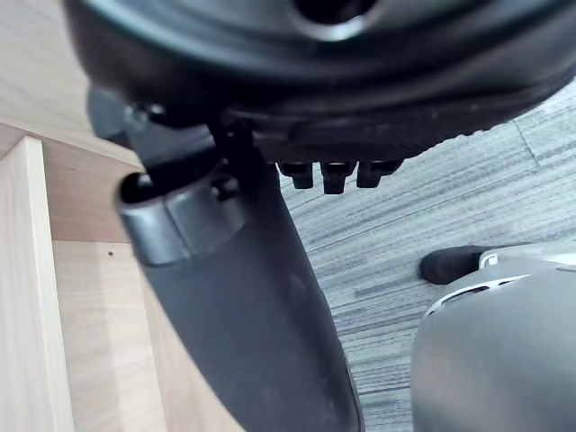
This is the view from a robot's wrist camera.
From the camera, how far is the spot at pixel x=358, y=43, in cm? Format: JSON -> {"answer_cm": 4.2}
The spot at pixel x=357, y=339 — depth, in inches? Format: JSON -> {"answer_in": 22.9}
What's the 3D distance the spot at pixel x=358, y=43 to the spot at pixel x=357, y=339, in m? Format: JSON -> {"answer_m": 0.624}
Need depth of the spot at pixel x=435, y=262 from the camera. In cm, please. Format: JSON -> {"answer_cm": 50.7}
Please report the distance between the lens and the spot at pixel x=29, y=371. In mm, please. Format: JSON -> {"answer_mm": 278}
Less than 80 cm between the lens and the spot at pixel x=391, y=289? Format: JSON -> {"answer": true}
